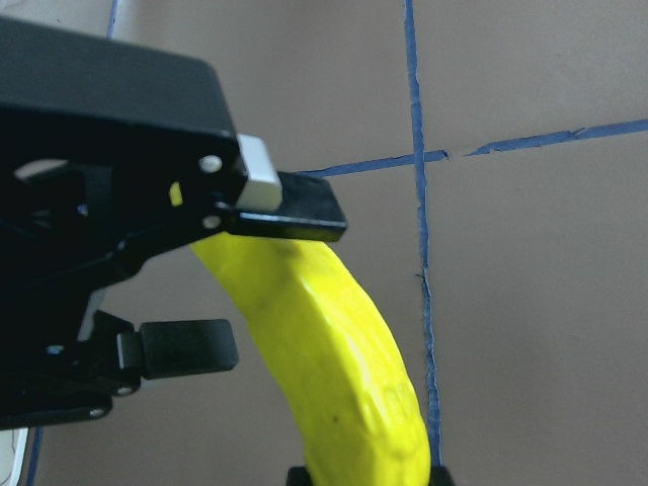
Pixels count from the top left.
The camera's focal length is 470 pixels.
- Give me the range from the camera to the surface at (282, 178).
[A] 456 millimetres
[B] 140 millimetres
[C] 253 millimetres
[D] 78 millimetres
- B
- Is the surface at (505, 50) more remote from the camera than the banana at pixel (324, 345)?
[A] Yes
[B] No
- A
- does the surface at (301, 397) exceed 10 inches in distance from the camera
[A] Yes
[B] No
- B
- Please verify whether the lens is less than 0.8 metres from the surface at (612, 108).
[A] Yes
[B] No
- A
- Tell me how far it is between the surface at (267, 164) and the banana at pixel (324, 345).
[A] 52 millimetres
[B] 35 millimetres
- A
